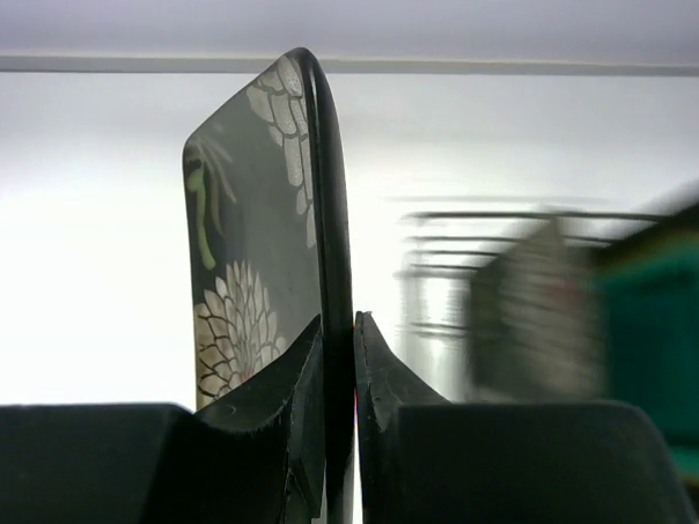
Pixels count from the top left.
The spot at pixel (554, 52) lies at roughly 55.4 cm from the camera.
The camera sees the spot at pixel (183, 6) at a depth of 54.2 cm.
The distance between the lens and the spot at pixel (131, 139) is 57.7 cm.
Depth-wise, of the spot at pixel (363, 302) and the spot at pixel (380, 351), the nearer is the spot at pixel (380, 351).
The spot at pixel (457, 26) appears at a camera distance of 53.3 cm.
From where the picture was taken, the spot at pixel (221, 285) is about 19.4 cm away.
